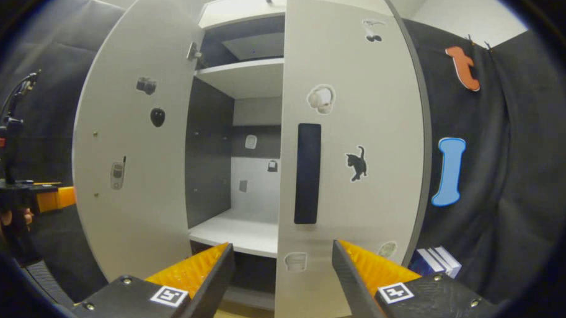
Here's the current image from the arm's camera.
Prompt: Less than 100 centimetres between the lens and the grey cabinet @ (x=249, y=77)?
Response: yes

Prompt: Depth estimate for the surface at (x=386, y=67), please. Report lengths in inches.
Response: About 11.2 inches.

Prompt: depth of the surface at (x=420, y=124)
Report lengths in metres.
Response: 0.282 metres from the camera.

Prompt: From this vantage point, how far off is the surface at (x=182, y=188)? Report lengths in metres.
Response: The surface at (x=182, y=188) sits about 0.393 metres away.

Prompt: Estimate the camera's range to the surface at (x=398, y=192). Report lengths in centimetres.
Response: Approximately 28.4 centimetres.

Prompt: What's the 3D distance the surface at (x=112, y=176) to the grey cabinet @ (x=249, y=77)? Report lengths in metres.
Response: roughly 0.396 metres

